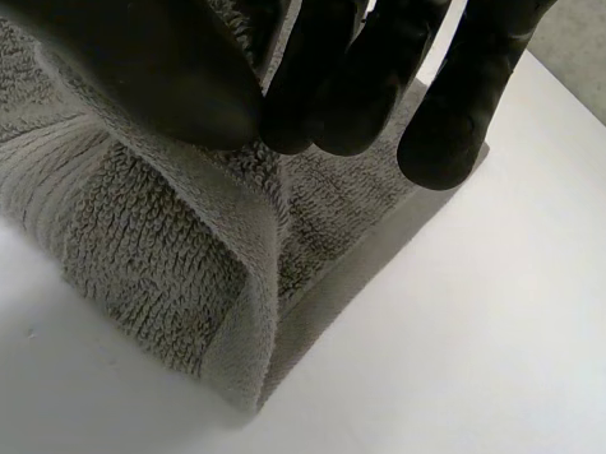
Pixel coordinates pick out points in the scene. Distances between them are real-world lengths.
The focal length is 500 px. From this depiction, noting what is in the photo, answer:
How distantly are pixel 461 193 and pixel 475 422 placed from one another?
5.50 inches

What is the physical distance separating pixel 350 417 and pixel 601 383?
0.570ft

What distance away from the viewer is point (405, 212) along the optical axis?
26.8cm

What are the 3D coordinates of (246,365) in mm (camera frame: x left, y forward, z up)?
(18, 158, -43)

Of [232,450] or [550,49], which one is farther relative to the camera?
[550,49]

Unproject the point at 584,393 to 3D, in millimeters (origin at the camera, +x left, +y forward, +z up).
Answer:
(-144, 269, -85)

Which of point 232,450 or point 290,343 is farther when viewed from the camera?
point 290,343

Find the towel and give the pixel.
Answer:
(130, 209)

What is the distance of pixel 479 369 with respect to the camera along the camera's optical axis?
0.236 meters

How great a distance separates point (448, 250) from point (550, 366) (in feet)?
0.251

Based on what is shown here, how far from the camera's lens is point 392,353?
0.699 feet

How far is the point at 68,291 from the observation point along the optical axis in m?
0.154

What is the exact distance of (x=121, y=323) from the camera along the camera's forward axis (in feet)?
0.513

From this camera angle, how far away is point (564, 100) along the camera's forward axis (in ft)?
1.796

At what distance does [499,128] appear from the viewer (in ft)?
1.314

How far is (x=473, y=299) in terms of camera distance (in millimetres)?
260

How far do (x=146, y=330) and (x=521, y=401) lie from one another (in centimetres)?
17.7

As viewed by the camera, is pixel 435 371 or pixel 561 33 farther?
pixel 561 33
